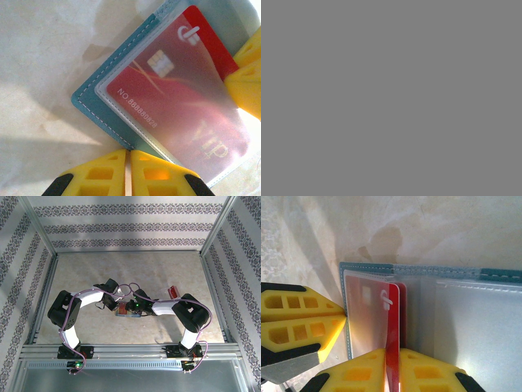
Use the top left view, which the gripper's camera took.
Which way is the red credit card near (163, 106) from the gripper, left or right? Right.
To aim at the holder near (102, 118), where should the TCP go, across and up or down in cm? Left: 1.4 centimetres and up: 2.6 centimetres.
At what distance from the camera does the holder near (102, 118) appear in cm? 8.4 centimetres.
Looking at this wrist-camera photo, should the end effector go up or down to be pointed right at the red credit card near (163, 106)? Up.
